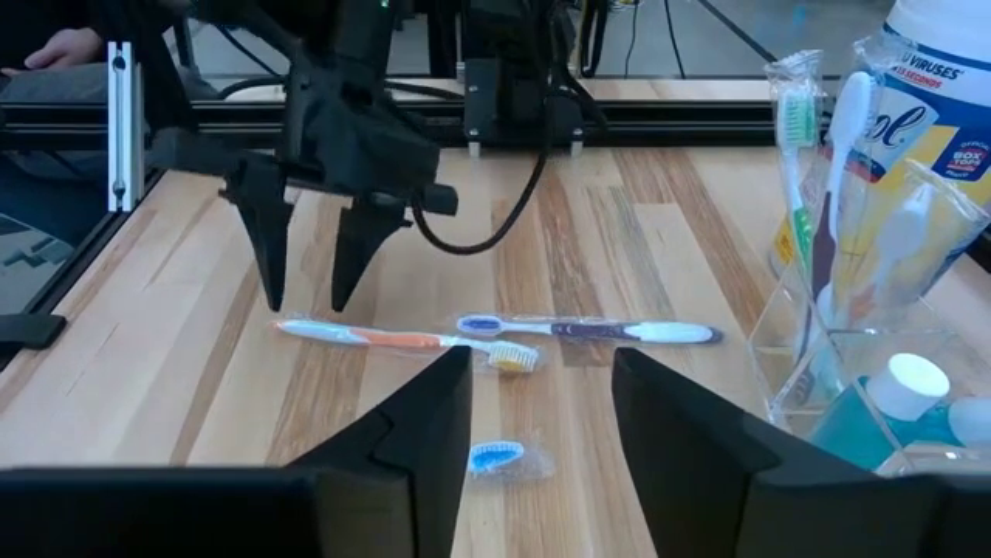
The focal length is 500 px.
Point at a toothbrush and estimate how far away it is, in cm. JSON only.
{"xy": [514, 357], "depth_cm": 32.9}
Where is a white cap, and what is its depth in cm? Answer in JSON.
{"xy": [909, 386], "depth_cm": 21.1}
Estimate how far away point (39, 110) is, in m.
0.537
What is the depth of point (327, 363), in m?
0.331
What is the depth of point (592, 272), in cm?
40.0
